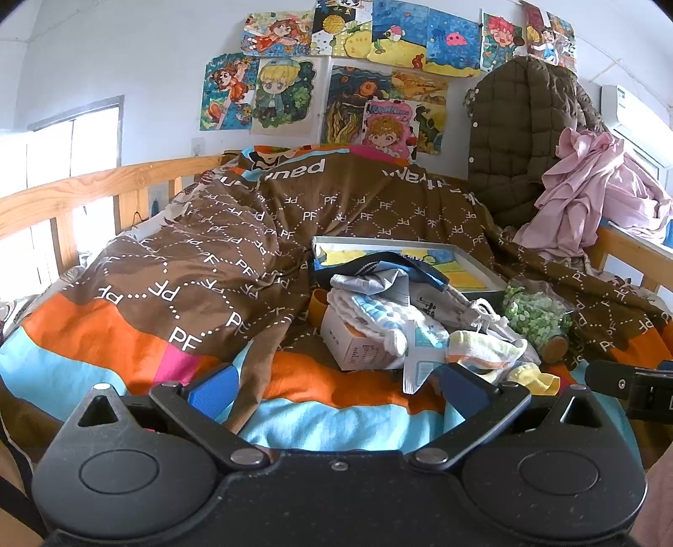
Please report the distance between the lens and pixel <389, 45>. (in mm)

Roughly 1058 mm

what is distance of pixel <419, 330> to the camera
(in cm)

Roughly 31.9 cm

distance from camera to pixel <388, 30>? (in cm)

Roughly 102.4 cm

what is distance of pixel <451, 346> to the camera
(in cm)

Roughly 29.5 cm

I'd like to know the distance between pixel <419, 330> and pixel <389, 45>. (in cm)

Roughly 134.3 cm

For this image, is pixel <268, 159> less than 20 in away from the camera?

Nope

